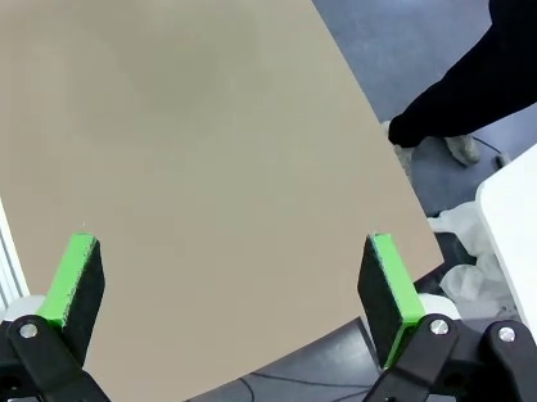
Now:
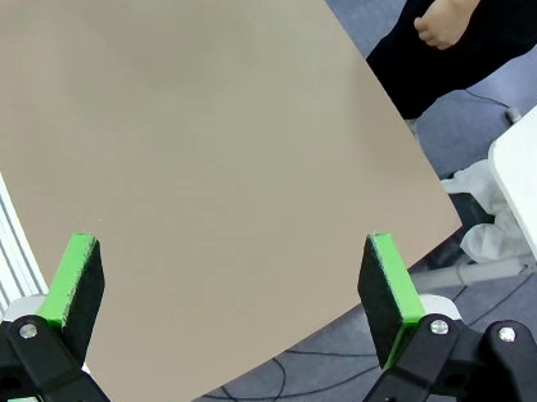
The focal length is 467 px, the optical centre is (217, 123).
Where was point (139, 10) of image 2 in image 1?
[145, 20]
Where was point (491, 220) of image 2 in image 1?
[473, 261]
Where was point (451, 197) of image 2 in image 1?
[435, 234]
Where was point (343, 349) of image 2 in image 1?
[314, 378]
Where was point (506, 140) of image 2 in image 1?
[495, 180]
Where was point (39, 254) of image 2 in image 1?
[21, 249]
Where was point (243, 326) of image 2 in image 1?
[217, 341]
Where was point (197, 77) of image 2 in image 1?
[195, 91]
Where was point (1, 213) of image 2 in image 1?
out of view
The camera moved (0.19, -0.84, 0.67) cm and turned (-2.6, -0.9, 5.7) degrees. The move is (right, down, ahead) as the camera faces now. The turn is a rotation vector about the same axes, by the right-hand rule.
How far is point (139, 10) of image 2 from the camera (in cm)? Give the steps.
Same point in image 1: (145, 20)
Lens distortion: small
Corrected for the turn = (145, 20) rotated by (2.6, 0.9, -5.7) degrees = (141, 5)
Shift in y = 5 - 10 = -5 px, too small to triangulate
Estimated depth: about 73.1 cm
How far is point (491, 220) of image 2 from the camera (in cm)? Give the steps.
Same point in image 1: (473, 261)
Lens distortion: too large to triangulate
Estimated depth: about 118.1 cm
